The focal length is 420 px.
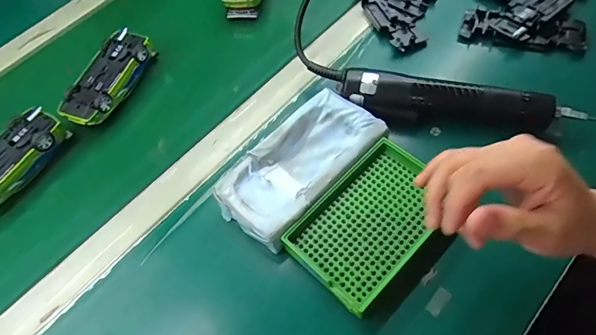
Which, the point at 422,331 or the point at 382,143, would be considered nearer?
the point at 422,331

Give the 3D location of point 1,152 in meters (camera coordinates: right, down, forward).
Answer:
(-0.308, -0.015, 0.436)

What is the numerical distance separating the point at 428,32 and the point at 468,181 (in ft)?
1.018

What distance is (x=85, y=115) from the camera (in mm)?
458

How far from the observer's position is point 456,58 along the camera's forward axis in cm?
48.4

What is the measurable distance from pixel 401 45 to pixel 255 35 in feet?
0.638

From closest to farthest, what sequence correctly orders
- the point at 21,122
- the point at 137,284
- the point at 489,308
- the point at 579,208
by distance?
the point at 579,208
the point at 489,308
the point at 137,284
the point at 21,122

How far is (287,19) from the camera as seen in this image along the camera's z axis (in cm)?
57.0

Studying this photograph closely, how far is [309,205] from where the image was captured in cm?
36.8

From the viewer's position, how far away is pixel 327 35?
0.510 metres

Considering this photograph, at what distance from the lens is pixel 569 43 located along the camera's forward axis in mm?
446

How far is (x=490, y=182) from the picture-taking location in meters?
0.238

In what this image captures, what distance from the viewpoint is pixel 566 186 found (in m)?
0.236

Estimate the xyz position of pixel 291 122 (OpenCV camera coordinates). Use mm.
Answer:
(-6, -45, 415)

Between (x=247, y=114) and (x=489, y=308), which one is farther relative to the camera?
(x=247, y=114)

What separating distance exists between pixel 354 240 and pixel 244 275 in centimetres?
10.0

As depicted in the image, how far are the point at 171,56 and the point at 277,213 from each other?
319mm

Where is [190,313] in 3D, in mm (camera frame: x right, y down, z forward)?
(-92, 125, 360)

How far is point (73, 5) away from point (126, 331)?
488 mm

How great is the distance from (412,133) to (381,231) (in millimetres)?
121

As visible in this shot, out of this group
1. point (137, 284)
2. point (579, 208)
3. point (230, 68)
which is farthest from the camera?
point (230, 68)

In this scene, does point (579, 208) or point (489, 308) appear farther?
point (489, 308)

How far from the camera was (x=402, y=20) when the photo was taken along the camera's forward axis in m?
0.502
